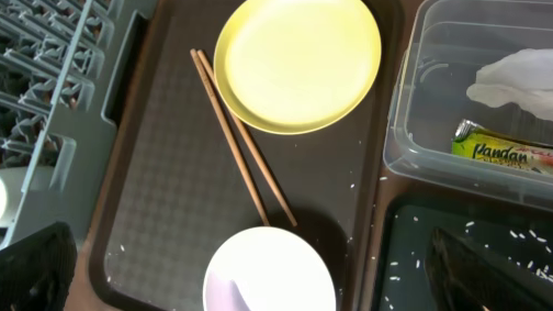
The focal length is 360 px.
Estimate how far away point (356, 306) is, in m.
0.327
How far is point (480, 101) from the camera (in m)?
0.312
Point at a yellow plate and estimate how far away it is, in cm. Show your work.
Location: (298, 43)
Opposite edges: (215, 57), (380, 57)
Span in pixels = 380 - 215 = 165 px
True span ~ 18.4 cm
Depth = focal length * true span / span in pixels = 360 * 18.4 / 165 = 40.1 cm
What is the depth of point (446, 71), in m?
0.355
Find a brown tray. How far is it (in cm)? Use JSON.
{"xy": [179, 207], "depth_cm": 40.8}
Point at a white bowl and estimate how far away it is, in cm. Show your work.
Location: (267, 285)
Opposite edges: (205, 275), (329, 275)
Span in pixels = 329 - 205 = 124 px
True span ~ 11.3 cm
Depth = focal length * true span / span in pixels = 360 * 11.3 / 124 = 32.8 cm
